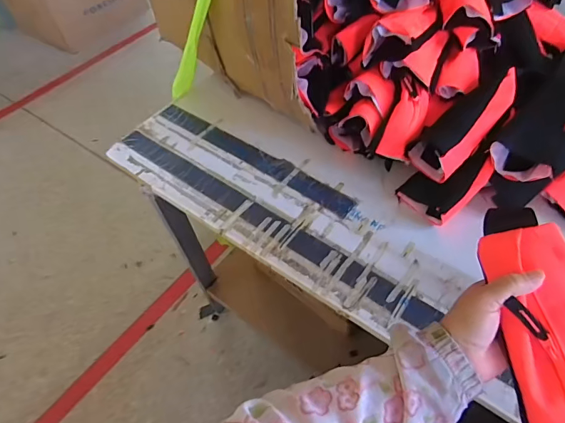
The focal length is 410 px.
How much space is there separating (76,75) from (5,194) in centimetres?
77.7

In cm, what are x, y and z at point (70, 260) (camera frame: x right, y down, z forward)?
(-72.1, 16.9, 152.0)

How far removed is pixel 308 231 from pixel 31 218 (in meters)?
1.35

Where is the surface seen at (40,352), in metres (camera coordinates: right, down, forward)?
(-0.734, 0.434, 1.371)

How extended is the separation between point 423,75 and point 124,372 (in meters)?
1.19

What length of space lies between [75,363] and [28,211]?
0.64 m

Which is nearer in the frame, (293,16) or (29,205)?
(293,16)

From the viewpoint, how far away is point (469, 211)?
2.062 ft

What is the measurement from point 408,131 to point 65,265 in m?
1.32

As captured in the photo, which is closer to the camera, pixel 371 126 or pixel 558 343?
pixel 558 343

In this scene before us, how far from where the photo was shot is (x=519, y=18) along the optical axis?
72.5 centimetres

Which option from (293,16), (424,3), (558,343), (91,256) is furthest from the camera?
(91,256)

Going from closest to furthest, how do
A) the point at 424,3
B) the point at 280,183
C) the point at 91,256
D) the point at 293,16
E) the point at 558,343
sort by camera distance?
the point at 558,343
the point at 293,16
the point at 424,3
the point at 280,183
the point at 91,256

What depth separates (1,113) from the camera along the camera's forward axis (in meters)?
2.06

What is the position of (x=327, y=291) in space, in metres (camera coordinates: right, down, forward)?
(0.067, 0.114, 0.591)

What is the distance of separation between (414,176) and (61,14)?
86.05 inches

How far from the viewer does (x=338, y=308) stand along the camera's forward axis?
22.72 inches

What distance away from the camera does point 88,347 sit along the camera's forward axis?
137.2 cm

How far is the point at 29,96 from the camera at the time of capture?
2.14 metres

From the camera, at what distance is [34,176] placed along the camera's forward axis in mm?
1790

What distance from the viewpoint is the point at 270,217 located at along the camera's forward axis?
0.67 m

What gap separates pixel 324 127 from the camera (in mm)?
707

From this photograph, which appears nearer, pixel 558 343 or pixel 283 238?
pixel 558 343
